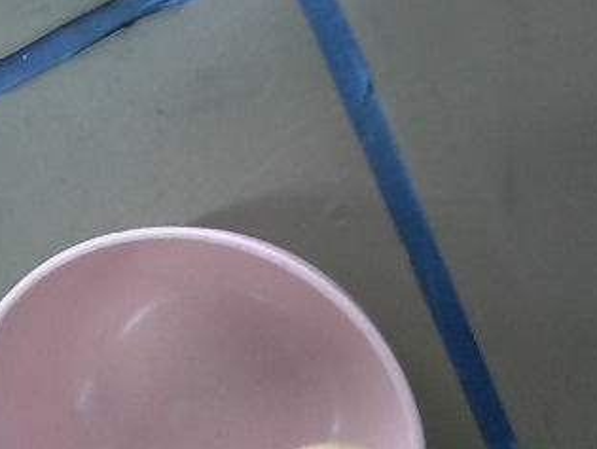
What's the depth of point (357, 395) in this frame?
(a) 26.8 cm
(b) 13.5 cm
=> a
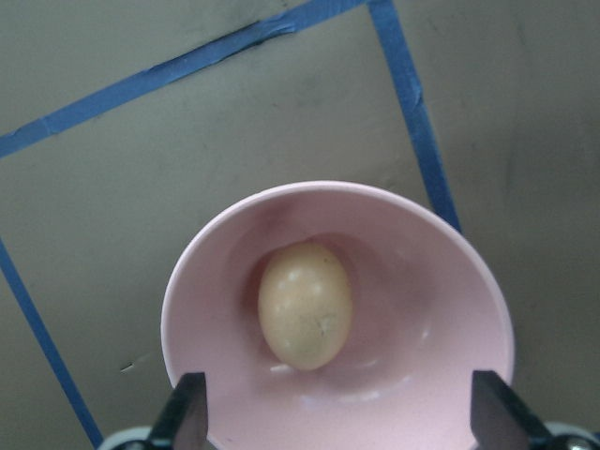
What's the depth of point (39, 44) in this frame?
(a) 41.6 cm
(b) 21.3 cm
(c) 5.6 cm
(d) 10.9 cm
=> b
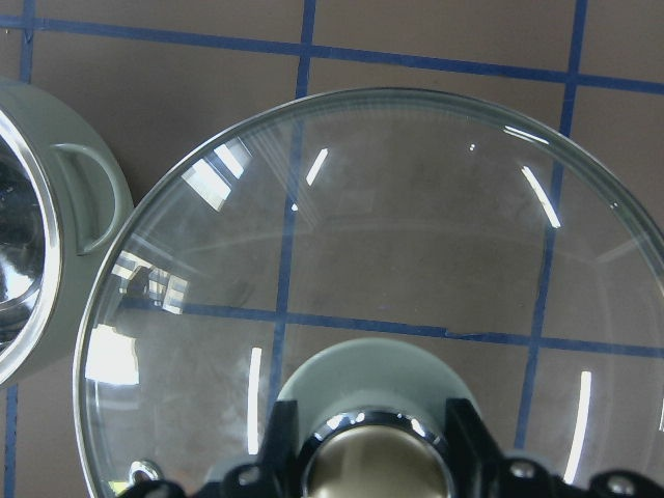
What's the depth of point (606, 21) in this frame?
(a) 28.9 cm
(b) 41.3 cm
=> b
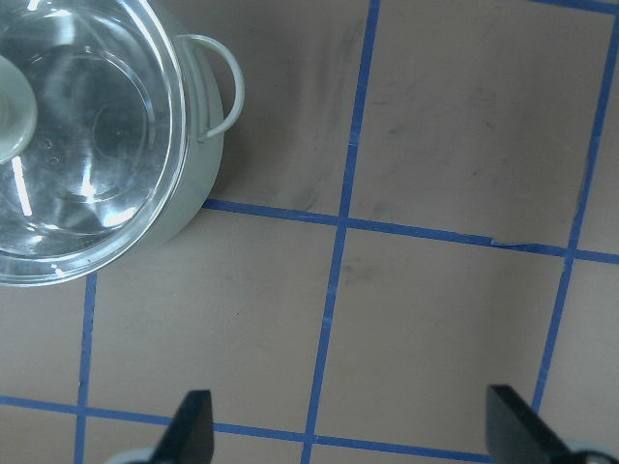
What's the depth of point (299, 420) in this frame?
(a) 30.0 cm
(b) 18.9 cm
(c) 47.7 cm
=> c
